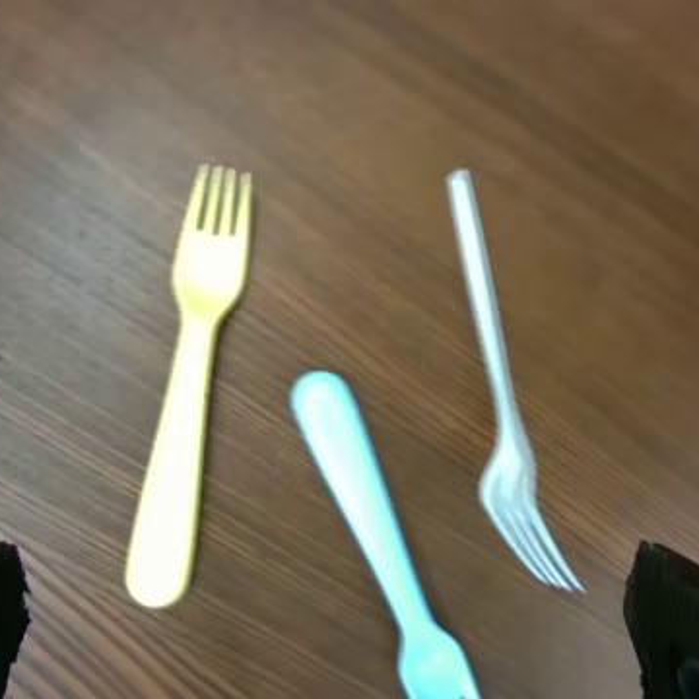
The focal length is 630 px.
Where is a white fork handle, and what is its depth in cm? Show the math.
Pixel: (321, 399)
Endpoints: (309, 373), (421, 624)
Apparent size = sqrt((421 - 309)^2 + (624 - 373)^2) = 275 px
Actual size: about 10.4 cm
Depth = focal length * actual size / apparent size = 630 * 10.4 / 275 = 23.8 cm
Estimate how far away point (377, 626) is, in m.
0.240
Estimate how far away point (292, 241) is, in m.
0.248
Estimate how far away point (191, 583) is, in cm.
23.2
